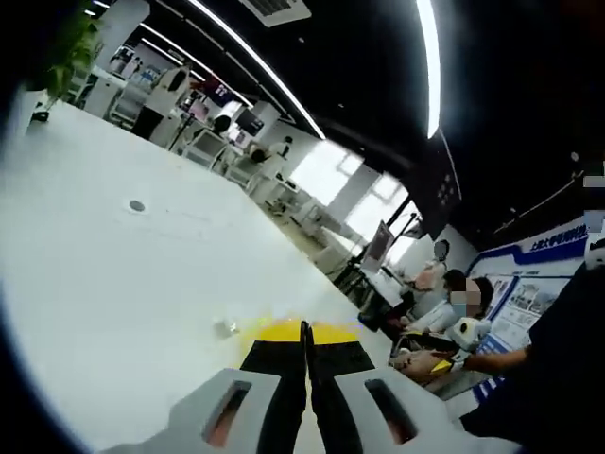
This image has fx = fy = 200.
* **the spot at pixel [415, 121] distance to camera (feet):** 8.1
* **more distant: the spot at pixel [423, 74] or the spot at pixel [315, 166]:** spot at pixel [315, 166]
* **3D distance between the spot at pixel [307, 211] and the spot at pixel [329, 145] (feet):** 7.1
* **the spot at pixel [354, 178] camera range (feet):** 16.8
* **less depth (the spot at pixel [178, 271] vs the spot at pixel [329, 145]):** spot at pixel [178, 271]
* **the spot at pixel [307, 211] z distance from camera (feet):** 17.2
